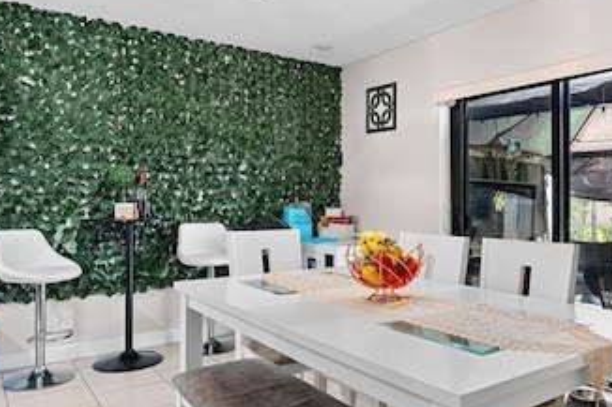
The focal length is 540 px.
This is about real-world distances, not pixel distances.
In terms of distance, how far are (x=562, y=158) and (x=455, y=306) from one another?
6.50 ft

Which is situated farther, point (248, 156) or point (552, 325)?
point (248, 156)

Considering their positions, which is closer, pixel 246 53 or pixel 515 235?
pixel 515 235

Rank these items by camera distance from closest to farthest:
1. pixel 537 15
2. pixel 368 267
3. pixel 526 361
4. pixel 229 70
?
pixel 526 361 → pixel 368 267 → pixel 537 15 → pixel 229 70

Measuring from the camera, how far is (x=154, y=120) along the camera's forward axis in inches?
174

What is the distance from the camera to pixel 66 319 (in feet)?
13.5

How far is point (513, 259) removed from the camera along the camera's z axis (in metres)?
2.37

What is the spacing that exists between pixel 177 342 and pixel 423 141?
259cm

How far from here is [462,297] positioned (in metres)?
2.13

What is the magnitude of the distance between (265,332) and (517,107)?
2.78 m

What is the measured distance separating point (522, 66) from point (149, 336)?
3461 millimetres

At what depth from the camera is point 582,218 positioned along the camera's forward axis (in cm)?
330

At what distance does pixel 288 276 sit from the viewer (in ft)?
8.48

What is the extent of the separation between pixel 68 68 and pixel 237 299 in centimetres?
280

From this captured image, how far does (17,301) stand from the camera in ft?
13.1

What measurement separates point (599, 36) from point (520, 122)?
2.78 ft

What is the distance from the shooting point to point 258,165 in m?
4.93

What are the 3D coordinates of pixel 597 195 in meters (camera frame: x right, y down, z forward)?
(1.84, -0.05, 3.21)

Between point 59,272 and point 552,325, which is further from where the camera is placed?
point 59,272

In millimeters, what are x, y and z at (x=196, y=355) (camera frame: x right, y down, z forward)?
(-470, 669, 2468)

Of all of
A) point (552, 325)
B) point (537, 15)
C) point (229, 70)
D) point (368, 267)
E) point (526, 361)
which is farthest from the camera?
point (229, 70)

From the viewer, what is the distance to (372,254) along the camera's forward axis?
2.12m

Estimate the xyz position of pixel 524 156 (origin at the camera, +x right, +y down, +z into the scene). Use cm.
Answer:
(158, -34, 372)
